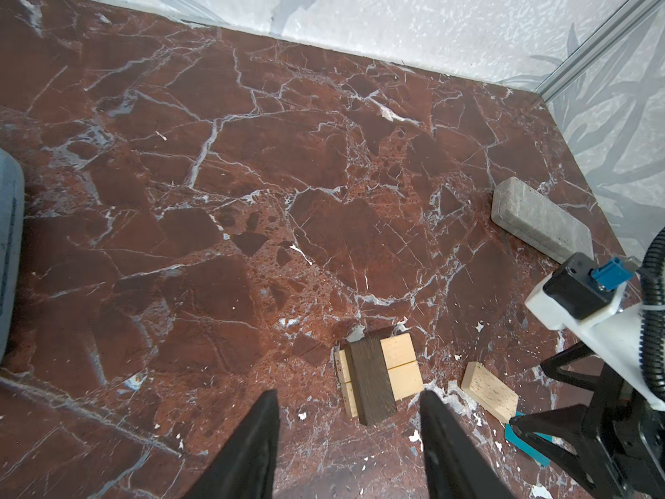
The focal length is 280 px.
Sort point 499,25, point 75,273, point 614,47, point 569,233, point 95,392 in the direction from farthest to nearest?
point 614,47 > point 499,25 > point 569,233 > point 75,273 > point 95,392

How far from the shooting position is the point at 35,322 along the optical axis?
207mm

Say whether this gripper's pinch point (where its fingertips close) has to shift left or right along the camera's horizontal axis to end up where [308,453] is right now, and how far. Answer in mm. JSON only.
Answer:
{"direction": "left", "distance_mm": 25}

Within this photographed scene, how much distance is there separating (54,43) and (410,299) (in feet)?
1.360

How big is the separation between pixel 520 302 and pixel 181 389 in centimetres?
38.5

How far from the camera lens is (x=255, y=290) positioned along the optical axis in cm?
25.6

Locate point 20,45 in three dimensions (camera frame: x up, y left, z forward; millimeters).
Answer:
(170, 276, 271)

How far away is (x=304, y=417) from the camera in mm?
232

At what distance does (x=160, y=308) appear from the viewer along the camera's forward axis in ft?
0.756

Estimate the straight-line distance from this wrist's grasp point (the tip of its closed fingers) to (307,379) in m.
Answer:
0.161

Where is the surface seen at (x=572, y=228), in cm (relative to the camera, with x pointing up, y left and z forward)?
(2.9, -35.8, 38.8)

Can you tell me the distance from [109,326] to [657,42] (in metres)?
0.870

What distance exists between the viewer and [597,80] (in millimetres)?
532

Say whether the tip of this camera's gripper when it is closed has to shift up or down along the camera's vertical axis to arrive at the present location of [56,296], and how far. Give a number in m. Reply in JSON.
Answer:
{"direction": "up", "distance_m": 0.019}

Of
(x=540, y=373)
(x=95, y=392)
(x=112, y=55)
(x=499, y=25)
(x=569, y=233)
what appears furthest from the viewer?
(x=499, y=25)

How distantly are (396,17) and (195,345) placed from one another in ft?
1.605

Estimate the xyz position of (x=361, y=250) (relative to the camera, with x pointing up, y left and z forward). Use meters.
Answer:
(-0.001, -0.033, 0.304)

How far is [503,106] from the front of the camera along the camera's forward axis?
1.682 feet

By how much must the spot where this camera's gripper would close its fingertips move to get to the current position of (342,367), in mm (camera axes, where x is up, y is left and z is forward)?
(-44, -3, 148)

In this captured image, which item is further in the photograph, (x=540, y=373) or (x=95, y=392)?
(x=540, y=373)

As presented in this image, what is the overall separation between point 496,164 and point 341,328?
14.53 inches

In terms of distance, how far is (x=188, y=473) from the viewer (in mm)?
200

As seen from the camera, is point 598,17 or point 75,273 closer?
point 75,273

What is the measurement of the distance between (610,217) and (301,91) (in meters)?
0.648

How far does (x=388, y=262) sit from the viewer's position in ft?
1.016

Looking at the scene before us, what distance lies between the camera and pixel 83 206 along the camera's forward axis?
0.240 m

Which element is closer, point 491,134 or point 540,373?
point 540,373
